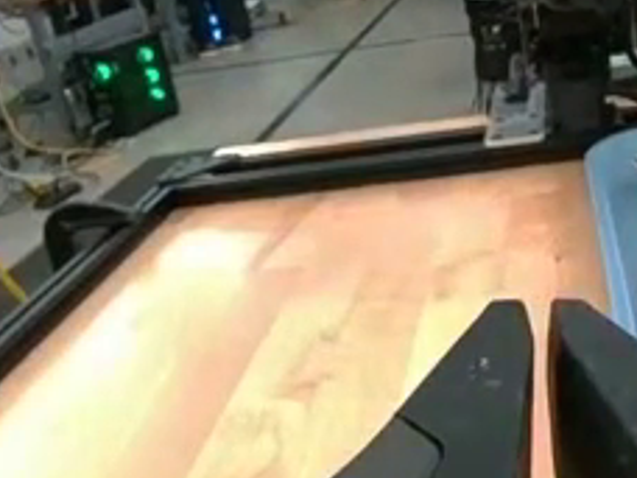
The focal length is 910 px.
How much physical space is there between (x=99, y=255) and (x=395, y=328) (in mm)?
278

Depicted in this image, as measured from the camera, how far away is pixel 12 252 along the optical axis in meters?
3.382

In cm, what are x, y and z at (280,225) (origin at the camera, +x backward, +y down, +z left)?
(-74.0, -1.2, 2.7)

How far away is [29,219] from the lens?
3.705 m

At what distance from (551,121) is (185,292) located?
328 mm

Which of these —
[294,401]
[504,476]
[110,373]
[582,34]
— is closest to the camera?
[504,476]

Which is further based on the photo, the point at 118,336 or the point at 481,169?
the point at 481,169

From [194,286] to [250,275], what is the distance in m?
0.040

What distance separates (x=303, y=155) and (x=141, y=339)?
0.310 metres

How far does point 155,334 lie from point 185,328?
20mm

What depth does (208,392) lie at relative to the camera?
1.689ft

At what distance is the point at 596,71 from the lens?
0.711 metres

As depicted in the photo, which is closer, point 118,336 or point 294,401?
point 294,401

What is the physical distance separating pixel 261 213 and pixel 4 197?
3532 millimetres

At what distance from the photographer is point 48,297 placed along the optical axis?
25.69 inches

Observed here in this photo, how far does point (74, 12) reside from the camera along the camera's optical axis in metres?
5.023

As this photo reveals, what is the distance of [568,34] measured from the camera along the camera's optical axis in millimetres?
694

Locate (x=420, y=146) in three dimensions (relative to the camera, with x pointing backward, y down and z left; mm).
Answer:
(-808, -83, -93)

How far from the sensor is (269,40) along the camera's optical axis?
597.5 centimetres

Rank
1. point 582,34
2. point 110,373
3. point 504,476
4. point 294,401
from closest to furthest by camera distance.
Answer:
point 504,476
point 294,401
point 110,373
point 582,34

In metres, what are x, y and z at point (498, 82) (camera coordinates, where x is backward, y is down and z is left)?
(-0.874, -0.154, -0.179)

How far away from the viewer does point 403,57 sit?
16.359ft

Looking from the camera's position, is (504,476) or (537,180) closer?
(504,476)
